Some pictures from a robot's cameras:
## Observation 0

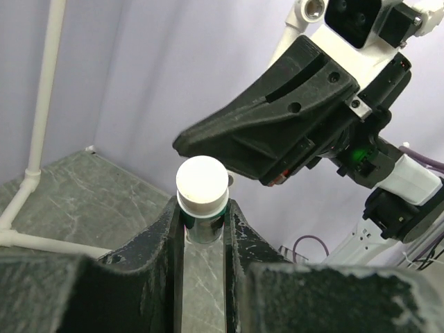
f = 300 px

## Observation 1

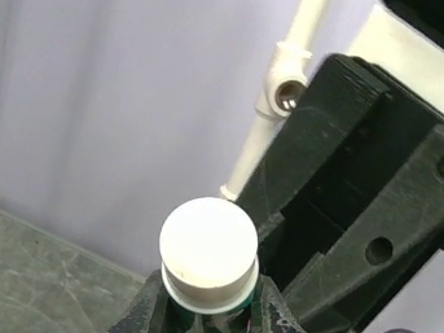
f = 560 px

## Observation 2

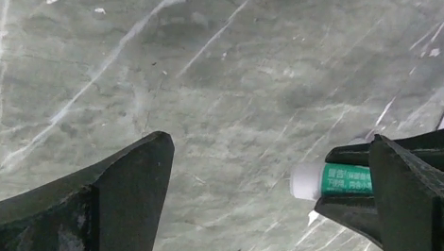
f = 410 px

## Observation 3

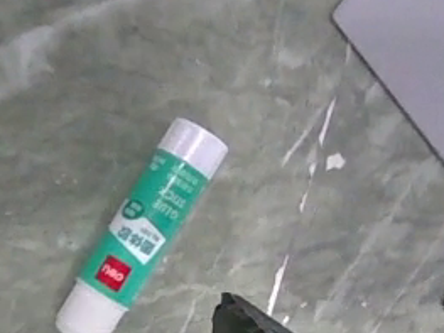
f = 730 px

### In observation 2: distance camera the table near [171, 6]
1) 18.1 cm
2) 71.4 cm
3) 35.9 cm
1

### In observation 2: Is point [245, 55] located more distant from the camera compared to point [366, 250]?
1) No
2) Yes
1

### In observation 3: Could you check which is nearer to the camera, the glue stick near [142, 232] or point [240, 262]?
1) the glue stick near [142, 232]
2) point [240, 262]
1

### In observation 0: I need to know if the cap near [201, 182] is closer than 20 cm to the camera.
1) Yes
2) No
1

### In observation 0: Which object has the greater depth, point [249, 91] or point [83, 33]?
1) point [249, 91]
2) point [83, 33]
2

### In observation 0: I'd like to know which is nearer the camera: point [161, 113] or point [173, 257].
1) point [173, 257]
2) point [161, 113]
1

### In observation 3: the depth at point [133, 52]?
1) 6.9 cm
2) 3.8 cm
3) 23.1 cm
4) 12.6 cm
3

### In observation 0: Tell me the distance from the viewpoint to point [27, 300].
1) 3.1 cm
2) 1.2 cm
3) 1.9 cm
1

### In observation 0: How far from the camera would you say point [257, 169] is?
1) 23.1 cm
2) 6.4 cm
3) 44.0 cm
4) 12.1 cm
1

